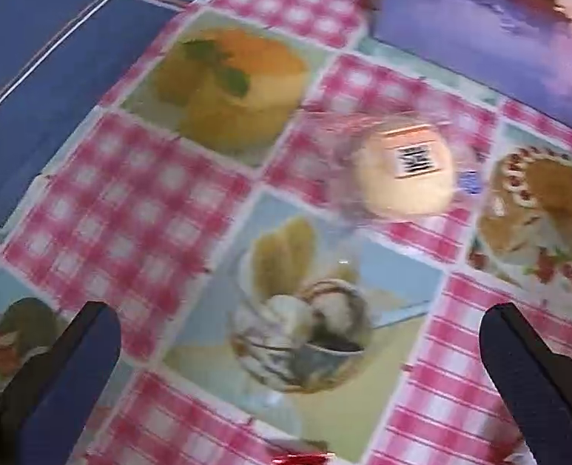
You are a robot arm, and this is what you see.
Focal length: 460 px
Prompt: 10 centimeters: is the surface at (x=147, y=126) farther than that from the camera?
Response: Yes.

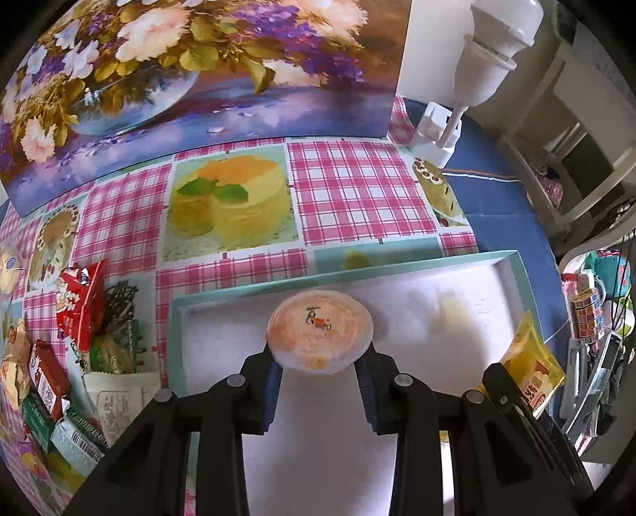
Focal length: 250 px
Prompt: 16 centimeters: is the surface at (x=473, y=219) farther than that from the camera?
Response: Yes.

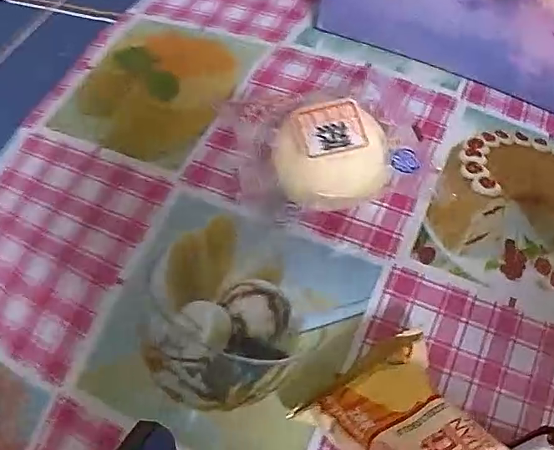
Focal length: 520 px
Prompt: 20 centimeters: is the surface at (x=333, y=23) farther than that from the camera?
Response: Yes.

